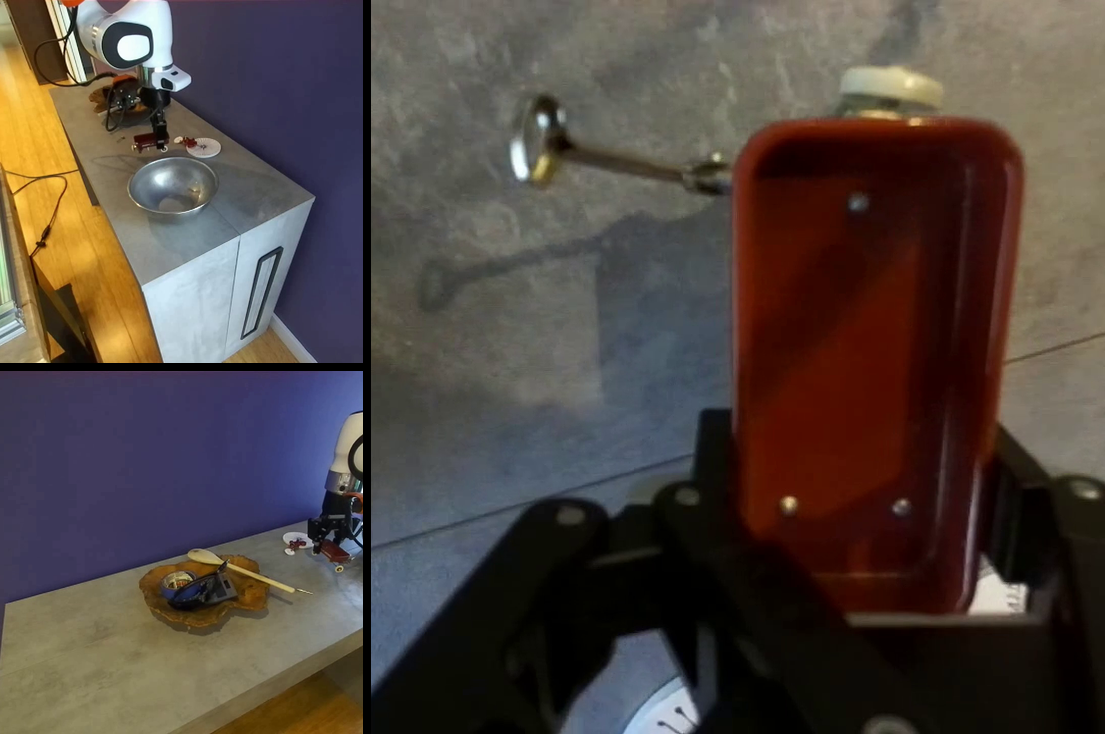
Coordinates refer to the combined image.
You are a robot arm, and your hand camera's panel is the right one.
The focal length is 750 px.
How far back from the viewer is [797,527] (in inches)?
6.62

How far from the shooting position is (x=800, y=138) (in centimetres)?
13.3

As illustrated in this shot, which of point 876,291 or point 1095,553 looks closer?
point 1095,553

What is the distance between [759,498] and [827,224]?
2.39 inches

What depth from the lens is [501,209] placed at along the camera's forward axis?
0.613 feet

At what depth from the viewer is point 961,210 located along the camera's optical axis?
151mm

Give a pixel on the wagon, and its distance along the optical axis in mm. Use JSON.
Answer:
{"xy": [853, 346], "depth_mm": 158}

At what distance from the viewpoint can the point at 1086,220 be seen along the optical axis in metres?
0.200

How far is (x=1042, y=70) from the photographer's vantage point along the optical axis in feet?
0.616

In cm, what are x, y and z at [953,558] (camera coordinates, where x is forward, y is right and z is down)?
(16.2, 4.6, 4.1)

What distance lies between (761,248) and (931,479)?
0.064 meters

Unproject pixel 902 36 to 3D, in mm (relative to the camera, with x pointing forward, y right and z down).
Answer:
(182, 39, -79)

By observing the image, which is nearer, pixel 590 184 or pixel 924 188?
pixel 924 188

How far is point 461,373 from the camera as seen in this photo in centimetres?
19.9

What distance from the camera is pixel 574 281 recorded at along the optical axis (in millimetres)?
194

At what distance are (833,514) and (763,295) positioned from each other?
52 millimetres

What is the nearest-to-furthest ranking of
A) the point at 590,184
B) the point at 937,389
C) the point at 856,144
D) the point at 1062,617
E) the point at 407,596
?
1. the point at 1062,617
2. the point at 856,144
3. the point at 937,389
4. the point at 590,184
5. the point at 407,596

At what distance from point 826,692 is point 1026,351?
15.7 cm
